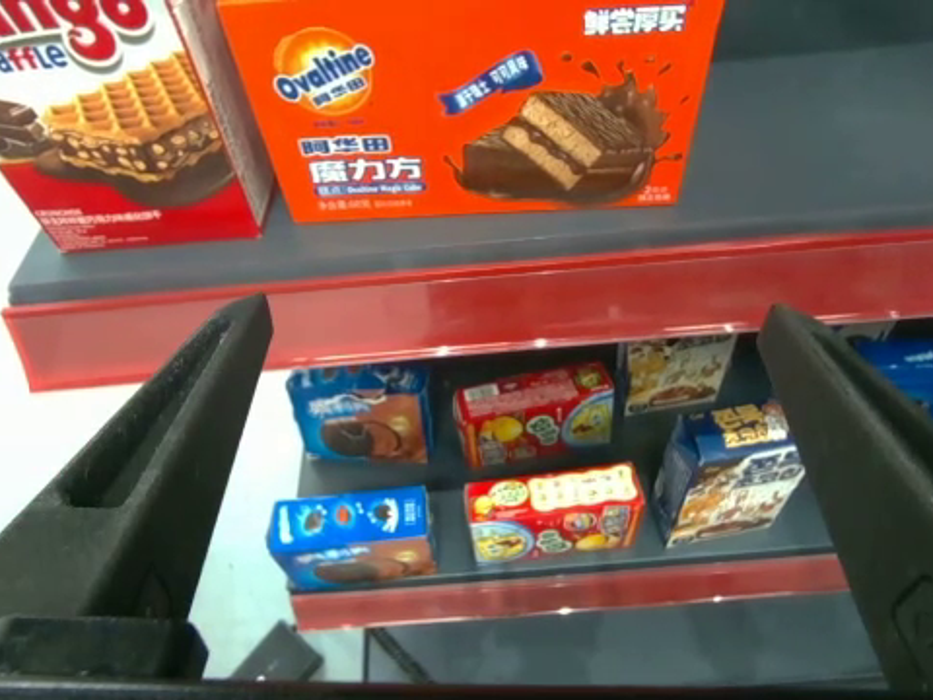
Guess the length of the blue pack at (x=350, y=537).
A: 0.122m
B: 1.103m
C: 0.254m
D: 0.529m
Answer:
A
